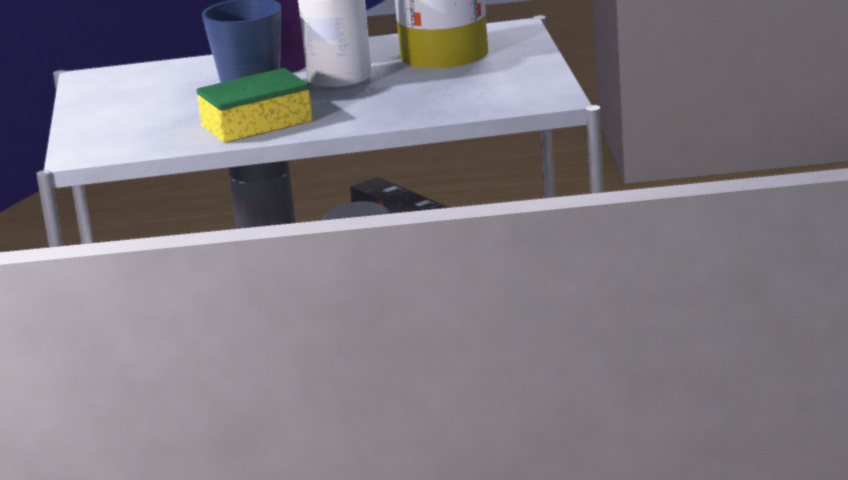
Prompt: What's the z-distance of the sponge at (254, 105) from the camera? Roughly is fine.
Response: The sponge at (254, 105) sits about 1.8 metres away.

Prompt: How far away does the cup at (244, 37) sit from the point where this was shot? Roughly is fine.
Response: Depth: 1.9 metres.

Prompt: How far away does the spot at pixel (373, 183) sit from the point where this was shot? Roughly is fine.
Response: Roughly 2.1 metres.

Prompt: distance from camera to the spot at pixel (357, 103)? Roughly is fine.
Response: Close to 1.9 metres.

